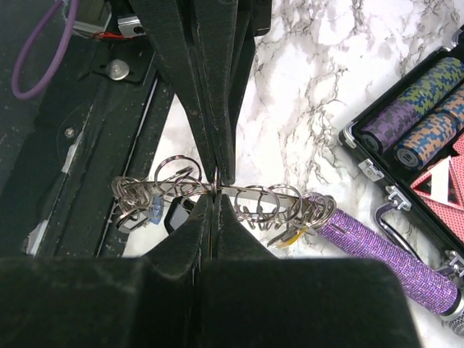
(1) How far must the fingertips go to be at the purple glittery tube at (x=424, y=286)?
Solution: Roughly 30.8 centimetres.
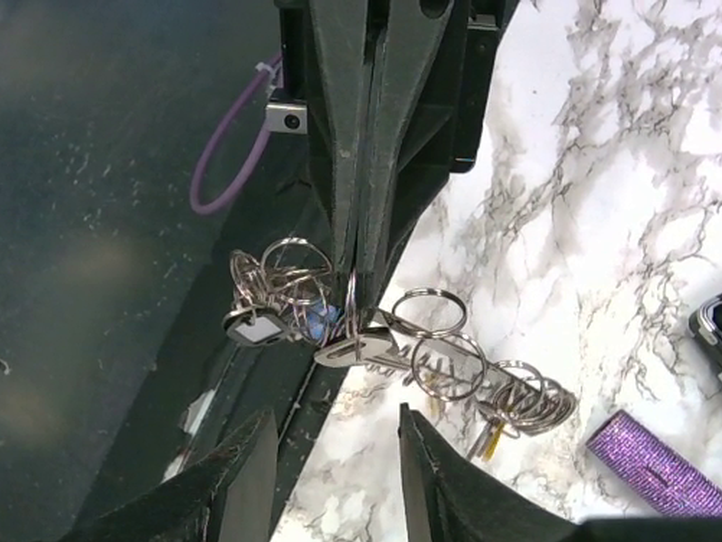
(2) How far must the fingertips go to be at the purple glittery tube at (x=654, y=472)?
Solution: Roughly 29.7 centimetres.
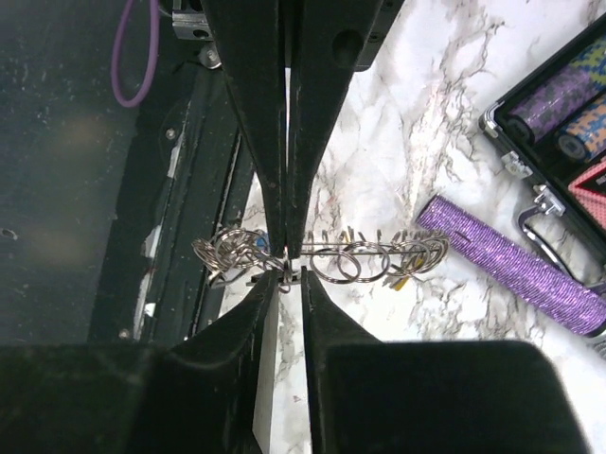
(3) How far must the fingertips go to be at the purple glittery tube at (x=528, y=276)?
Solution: Roughly 28.4 centimetres.
